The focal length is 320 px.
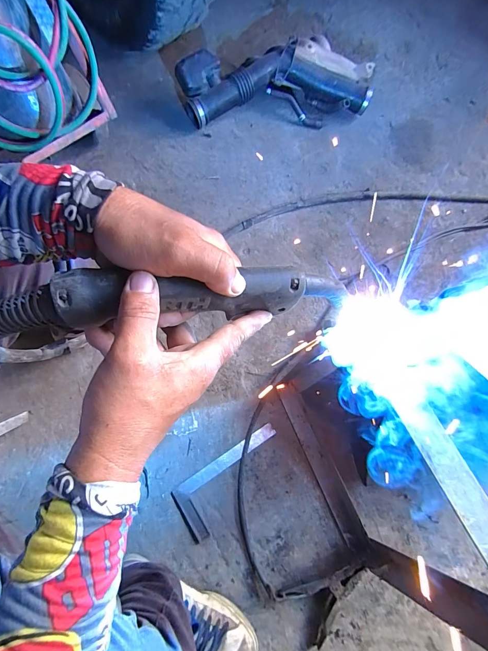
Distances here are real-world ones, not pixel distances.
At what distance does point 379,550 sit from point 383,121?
46.94 inches

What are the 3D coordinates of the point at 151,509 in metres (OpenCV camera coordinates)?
(-0.195, 0.372, 0.625)

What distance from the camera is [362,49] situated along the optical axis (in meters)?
1.25

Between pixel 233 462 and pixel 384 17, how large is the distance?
1676mm

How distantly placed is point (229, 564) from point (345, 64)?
4.559ft

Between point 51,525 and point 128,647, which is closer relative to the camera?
point 51,525

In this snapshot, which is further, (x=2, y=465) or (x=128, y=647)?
(x=2, y=465)

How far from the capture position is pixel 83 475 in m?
0.17

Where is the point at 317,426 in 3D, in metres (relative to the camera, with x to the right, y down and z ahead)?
(0.152, 0.225, 0.719)

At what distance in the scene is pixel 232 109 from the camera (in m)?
1.02

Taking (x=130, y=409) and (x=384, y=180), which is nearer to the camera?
(x=130, y=409)

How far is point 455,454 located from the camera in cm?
33.6

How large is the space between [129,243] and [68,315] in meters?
0.07

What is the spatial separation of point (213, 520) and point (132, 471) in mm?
546

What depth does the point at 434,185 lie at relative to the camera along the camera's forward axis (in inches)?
40.23

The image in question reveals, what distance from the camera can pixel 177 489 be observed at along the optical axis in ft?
2.11

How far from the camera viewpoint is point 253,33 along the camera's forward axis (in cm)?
121.2

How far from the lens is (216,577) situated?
0.60 meters

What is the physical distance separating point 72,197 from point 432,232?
1.00 m

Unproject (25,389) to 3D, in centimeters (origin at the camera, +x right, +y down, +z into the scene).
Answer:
(-50.1, 14.6, 68.1)

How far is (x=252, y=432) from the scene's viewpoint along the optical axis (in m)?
0.70

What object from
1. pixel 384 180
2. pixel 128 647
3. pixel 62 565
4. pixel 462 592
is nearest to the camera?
pixel 62 565

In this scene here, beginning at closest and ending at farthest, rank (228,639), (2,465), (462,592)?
(462,592) → (228,639) → (2,465)
